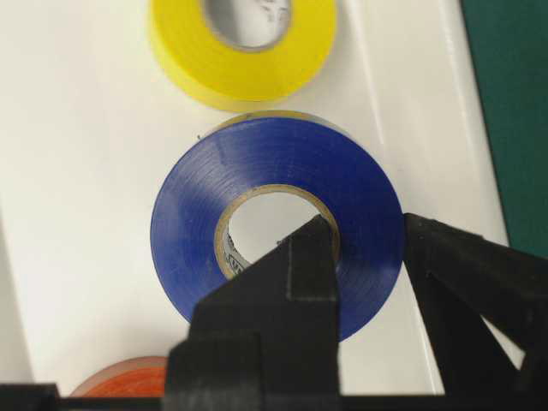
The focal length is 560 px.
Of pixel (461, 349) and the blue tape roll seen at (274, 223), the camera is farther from the blue tape roll seen at (274, 223).
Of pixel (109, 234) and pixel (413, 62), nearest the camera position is pixel (109, 234).
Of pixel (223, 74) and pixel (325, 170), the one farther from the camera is pixel (223, 74).
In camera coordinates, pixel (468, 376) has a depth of 13 centimeters.
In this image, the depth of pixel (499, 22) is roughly 27 centimeters.
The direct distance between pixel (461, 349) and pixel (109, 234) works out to 14 centimeters.
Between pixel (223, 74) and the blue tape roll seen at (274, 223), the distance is 6 centimeters.
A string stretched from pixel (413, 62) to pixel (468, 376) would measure 17 centimeters.
